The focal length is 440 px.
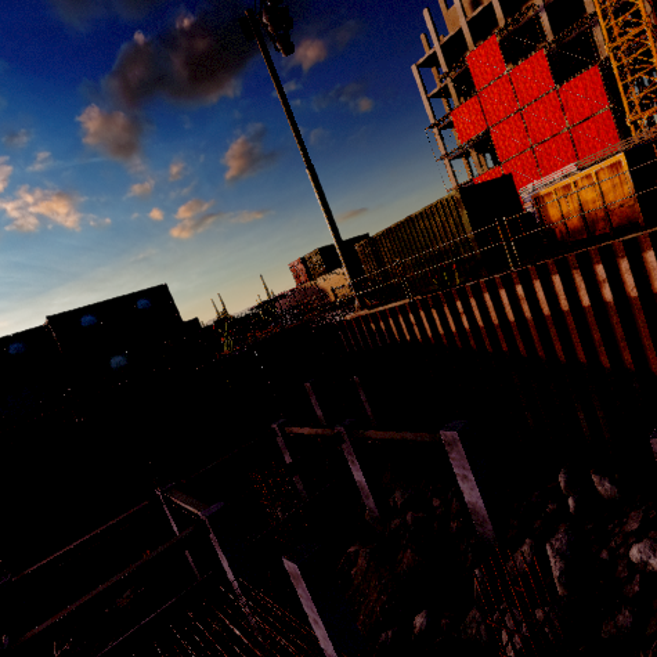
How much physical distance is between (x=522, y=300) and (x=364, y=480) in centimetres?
821

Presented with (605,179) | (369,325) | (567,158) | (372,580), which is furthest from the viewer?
(567,158)

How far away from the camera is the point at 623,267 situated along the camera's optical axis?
877 cm

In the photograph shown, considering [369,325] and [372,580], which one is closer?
[372,580]

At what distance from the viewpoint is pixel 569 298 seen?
390 inches

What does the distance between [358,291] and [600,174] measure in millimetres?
9103

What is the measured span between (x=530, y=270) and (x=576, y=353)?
2.34 meters

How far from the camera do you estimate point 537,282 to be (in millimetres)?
10356

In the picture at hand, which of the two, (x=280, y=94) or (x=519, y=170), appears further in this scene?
(x=519, y=170)

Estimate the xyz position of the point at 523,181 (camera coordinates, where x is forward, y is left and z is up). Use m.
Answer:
(47.01, -21.59, 16.06)

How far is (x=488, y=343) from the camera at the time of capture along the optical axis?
1207cm

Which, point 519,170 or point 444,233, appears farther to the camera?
point 519,170

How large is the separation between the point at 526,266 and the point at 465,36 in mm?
50085

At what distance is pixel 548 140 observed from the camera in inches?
1717

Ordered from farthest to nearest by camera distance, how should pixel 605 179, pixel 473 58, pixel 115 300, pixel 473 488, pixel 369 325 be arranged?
pixel 473 58, pixel 115 300, pixel 369 325, pixel 473 488, pixel 605 179

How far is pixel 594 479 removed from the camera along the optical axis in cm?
1004

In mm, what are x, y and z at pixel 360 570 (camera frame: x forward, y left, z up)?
(14186, -1098, -7901)

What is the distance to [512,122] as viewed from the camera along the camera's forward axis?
45.9m

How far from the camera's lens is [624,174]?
8471mm

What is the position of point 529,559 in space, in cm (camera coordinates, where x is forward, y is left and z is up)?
(988, -476, -547)

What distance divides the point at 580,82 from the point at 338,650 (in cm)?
4897

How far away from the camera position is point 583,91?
39.9 metres

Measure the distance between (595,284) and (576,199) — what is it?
101 inches
